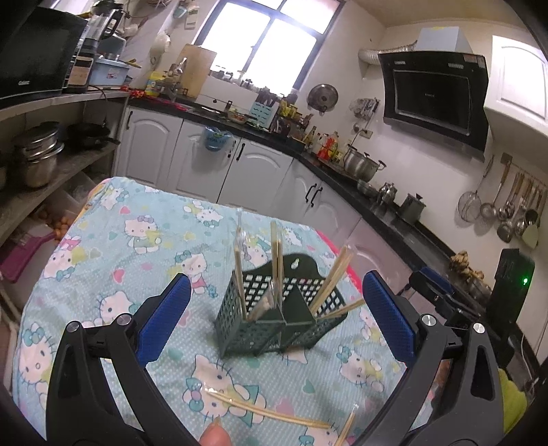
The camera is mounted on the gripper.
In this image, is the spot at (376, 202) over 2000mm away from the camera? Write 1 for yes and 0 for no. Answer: 0
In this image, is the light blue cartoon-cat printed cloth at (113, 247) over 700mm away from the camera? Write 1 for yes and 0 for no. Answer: 0
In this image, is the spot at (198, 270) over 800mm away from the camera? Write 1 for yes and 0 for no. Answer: 0
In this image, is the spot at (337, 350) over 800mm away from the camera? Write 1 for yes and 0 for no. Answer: 0
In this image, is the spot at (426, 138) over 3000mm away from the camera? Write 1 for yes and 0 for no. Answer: 0
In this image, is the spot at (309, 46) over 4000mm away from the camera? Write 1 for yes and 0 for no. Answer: 0
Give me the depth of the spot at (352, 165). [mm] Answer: 1227
